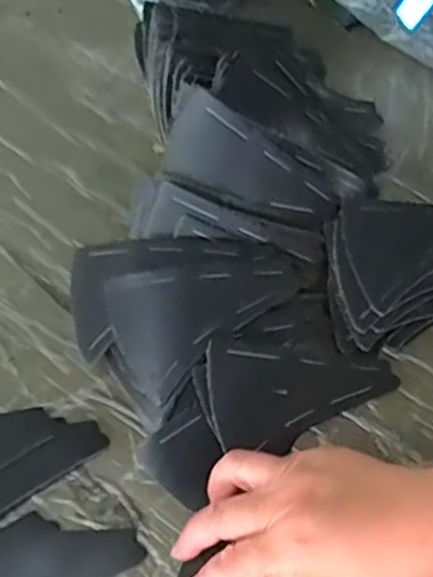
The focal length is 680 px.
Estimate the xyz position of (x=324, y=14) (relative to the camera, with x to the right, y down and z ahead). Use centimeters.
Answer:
(9.5, -23.8, 60.8)

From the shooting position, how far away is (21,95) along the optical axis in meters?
0.58

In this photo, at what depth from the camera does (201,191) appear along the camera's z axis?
45.5 cm

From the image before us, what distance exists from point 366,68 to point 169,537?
42.2 centimetres

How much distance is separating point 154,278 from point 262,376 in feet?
0.30

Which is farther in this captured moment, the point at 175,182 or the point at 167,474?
the point at 175,182

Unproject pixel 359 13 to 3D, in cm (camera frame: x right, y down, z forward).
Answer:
(12.2, -23.2, 58.7)

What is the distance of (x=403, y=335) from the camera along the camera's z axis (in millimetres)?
454

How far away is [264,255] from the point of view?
449 mm

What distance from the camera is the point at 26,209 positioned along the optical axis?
20.70 inches

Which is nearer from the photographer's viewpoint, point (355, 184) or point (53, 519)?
point (53, 519)

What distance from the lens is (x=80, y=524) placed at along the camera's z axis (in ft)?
1.31

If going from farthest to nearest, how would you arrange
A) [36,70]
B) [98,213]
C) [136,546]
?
[36,70]
[98,213]
[136,546]

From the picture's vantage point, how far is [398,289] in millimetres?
440

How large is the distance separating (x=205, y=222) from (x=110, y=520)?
194 mm

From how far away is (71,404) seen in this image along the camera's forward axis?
0.44 meters

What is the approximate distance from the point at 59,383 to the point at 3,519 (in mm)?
91

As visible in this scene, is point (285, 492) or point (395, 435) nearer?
point (285, 492)

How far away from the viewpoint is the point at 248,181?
45.6 centimetres

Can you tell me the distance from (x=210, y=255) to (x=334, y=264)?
0.09 metres

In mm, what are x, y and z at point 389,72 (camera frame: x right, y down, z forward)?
(150, -185, 593)

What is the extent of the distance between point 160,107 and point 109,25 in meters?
0.14

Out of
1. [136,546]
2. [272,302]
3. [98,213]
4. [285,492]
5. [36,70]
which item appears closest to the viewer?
[285,492]
